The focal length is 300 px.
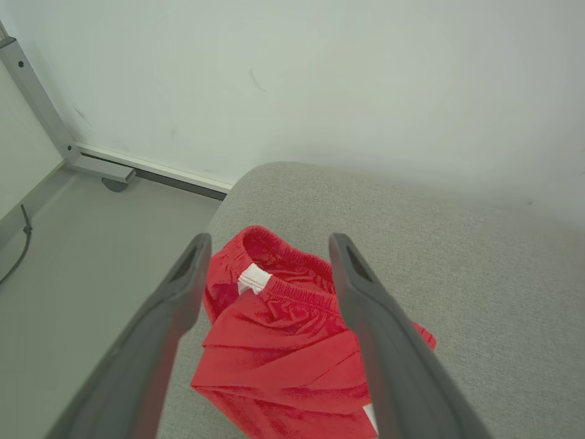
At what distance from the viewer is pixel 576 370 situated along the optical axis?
246 mm

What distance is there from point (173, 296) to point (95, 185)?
2.629 feet

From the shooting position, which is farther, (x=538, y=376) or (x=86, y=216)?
(x=86, y=216)

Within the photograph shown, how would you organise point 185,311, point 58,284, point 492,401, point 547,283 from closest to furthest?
1. point 185,311
2. point 492,401
3. point 547,283
4. point 58,284

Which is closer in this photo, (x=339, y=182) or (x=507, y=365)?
(x=507, y=365)

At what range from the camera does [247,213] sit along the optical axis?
33.2cm

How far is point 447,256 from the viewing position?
29.8cm

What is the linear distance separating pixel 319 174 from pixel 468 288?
0.191 metres

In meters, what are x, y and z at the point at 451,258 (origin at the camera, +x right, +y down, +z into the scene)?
(0.149, 0.037, 0.296)

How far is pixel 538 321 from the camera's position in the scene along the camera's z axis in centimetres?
26.7

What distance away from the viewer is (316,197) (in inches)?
13.34

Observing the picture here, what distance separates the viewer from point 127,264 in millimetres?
592

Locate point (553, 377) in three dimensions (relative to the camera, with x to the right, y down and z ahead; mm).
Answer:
(202, 123, 241)

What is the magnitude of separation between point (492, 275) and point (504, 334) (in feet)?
0.177

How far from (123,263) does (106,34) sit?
42.8 centimetres

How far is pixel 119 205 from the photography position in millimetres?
682

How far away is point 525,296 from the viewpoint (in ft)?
0.915
